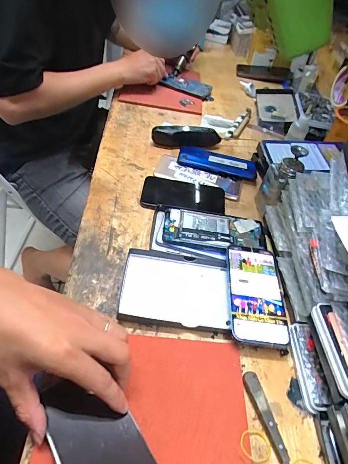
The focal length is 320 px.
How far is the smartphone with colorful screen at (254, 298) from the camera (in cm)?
42.6
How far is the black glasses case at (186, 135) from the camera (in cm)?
66.1
